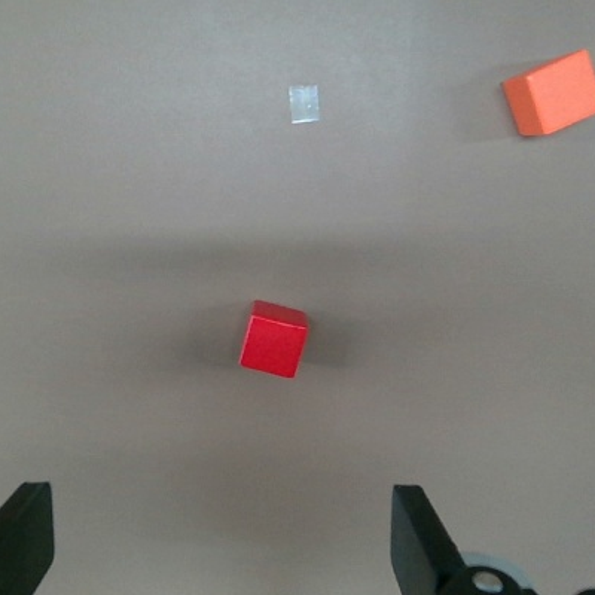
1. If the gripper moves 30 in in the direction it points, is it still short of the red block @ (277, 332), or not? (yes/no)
No.
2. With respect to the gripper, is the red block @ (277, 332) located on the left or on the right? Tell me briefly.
The side of the gripper that the red block @ (277, 332) is on is the right.
